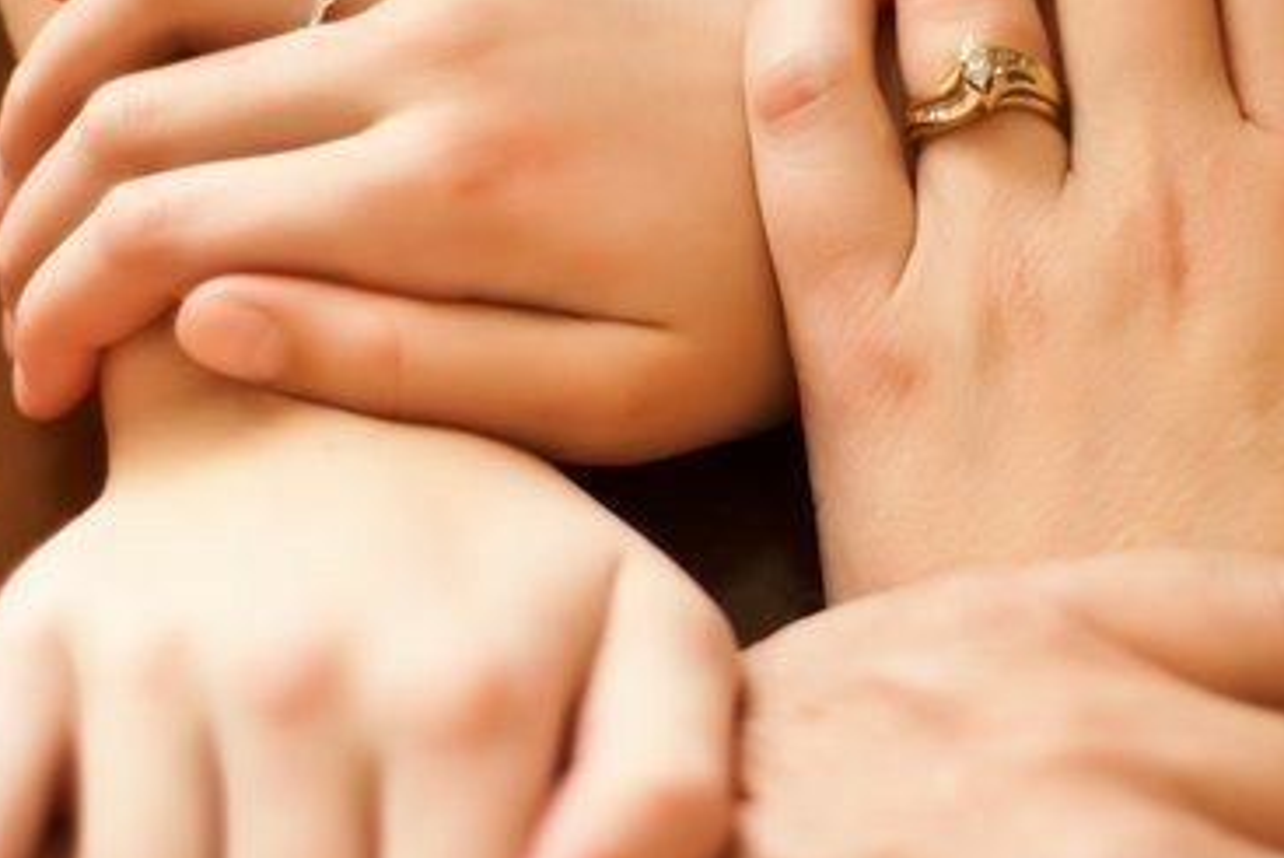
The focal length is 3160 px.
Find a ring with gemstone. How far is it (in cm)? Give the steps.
Pixel: (988, 92)
Endpoints: (904, 110), (1054, 78)
Size in the image = √((1054 - 904)² + (110 - 78)²) = 153 px
True size ≈ 1.9 cm
Depth = focal length × true size / size in the image = 3160 × 1.9 / 153 = 39.2 cm
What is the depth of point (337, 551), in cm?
35.0
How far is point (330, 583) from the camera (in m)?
0.344
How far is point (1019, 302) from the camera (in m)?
0.380
